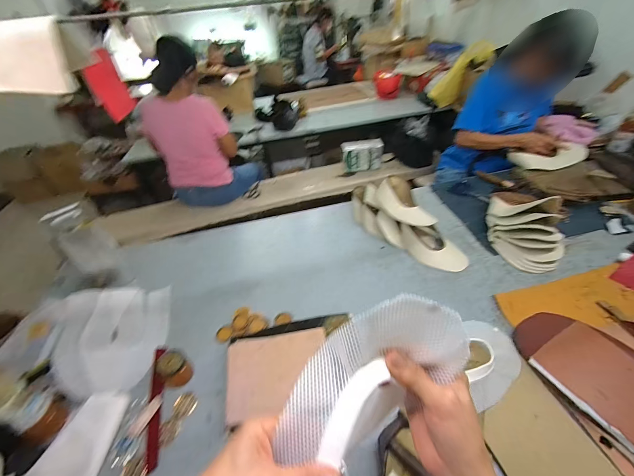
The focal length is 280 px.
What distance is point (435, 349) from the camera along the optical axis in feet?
0.868

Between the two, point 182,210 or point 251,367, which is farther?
point 182,210

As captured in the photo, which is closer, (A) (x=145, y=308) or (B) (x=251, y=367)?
(B) (x=251, y=367)

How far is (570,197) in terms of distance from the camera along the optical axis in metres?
1.029

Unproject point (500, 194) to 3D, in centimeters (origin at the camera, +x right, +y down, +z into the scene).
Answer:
(65.2, -15.5, 100.5)

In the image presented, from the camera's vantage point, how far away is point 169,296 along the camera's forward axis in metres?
0.814

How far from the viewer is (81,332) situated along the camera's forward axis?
2.241ft

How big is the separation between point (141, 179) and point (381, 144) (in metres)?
1.469

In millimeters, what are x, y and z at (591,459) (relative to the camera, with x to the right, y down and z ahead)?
(458, 370, 473)

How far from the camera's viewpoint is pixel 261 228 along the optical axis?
1079 millimetres

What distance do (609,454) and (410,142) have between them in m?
1.651

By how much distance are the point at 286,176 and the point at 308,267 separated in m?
0.962

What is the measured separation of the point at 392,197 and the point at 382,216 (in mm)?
75

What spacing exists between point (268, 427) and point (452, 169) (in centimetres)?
144.8

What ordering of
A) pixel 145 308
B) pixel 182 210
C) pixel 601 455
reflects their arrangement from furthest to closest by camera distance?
pixel 182 210 → pixel 145 308 → pixel 601 455

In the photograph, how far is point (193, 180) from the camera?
1.465m

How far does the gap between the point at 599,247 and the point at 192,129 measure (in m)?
1.601

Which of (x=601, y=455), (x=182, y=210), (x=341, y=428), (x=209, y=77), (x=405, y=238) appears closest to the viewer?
(x=341, y=428)

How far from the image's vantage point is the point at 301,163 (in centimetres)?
254.4

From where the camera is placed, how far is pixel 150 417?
58.1 cm

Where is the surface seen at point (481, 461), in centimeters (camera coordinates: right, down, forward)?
(14.1, 19.2, 24.4)

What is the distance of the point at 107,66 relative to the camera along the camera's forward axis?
1.531m

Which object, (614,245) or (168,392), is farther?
(614,245)
